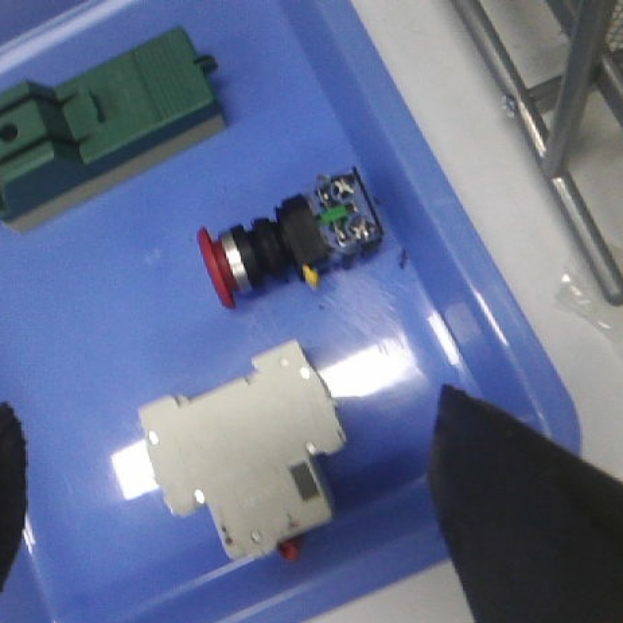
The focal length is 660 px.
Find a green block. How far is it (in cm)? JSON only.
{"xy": [59, 144], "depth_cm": 29.4}
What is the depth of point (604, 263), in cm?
27.4
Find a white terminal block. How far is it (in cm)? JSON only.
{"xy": [233, 450], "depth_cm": 26.3}
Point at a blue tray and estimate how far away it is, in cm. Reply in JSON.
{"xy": [86, 316], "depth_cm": 32.3}
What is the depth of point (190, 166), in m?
0.328
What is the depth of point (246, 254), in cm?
28.0
